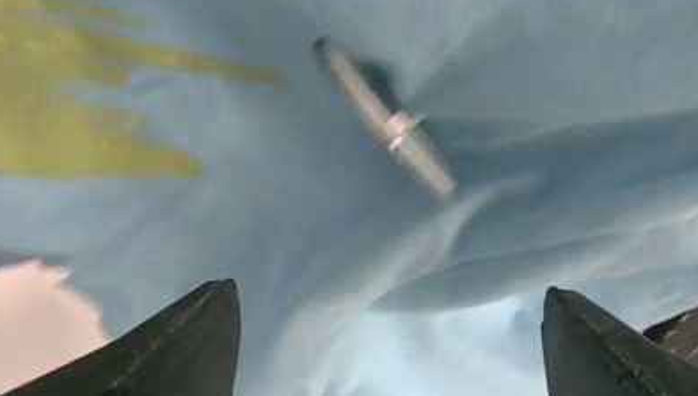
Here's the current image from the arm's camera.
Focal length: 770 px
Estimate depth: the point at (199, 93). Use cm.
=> The camera is 20.6 cm from the point at (199, 93).
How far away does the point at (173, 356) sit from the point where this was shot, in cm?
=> 11.0 cm.
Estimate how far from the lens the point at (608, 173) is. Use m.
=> Close to 0.144 m.
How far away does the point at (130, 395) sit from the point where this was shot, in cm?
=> It's 9.3 cm away.
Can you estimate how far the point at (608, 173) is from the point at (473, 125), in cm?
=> About 2.8 cm, straight-line.
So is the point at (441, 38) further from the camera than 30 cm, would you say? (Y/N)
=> N.
